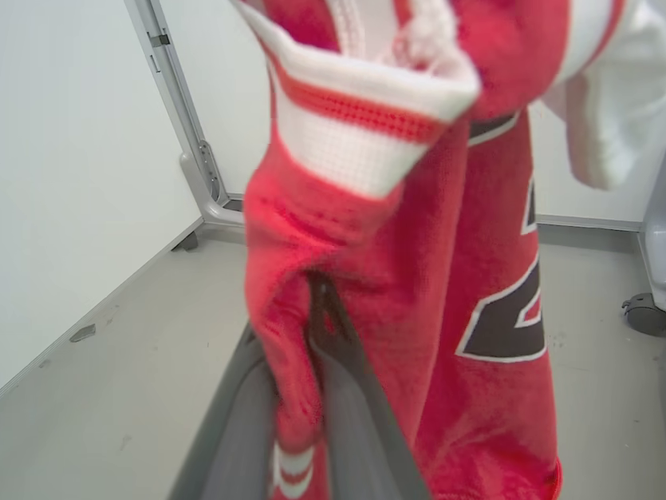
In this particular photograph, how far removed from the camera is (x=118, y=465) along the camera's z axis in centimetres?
57.6

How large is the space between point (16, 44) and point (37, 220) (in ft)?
0.964

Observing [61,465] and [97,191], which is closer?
[61,465]

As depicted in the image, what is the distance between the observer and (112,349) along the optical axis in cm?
78.4

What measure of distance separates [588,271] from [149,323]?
2.912 ft

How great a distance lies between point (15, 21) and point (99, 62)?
15.2 cm

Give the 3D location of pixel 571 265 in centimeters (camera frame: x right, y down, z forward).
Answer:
(44.6, 2.9, 78.8)

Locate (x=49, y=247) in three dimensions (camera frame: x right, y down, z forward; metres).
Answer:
(-0.528, -0.005, 0.662)

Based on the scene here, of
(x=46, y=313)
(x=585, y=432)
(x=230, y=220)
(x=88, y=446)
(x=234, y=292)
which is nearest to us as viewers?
(x=585, y=432)

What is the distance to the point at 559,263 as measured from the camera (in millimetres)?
797

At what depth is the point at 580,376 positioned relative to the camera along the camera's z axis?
0.603 m

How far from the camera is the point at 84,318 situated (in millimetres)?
743

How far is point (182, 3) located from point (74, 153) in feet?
1.336

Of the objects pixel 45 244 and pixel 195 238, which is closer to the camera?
pixel 45 244

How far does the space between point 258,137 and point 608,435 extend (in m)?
0.850

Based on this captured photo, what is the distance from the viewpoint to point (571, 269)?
0.778 meters

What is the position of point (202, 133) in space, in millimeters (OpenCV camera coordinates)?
(-346, -310, 1003)

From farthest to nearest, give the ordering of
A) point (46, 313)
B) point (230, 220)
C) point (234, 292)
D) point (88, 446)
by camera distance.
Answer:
point (230, 220) → point (234, 292) → point (46, 313) → point (88, 446)

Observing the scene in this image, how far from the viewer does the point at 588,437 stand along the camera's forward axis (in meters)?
0.533

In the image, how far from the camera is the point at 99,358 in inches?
30.33

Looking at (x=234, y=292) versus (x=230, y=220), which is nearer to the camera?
(x=234, y=292)

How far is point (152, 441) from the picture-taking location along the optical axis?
60.2cm

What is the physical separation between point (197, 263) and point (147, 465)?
0.518 metres
